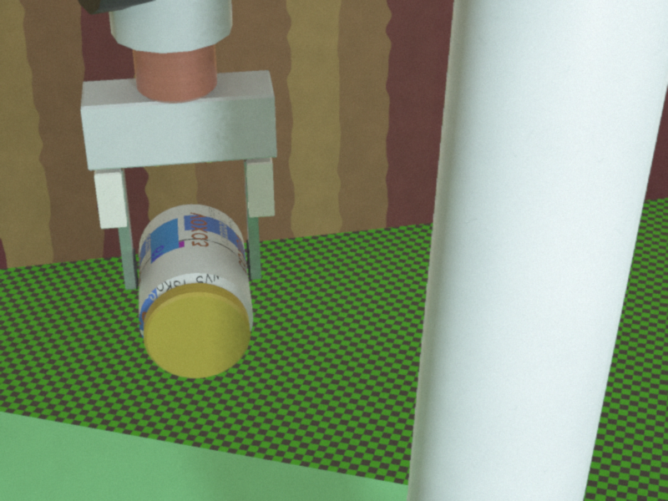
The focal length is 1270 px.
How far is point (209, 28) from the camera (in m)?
0.766
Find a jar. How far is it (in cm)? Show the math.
Pixel: (194, 291)
Edges: (139, 291), (249, 291)
Size in pixels = 249 - 139 = 110 px
Actual size ≈ 7.6 cm
Depth = focal length × actual size / size in pixels = 1270 × 7.6 / 110 = 87.7 cm
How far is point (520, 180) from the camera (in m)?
0.426
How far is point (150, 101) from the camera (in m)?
0.800
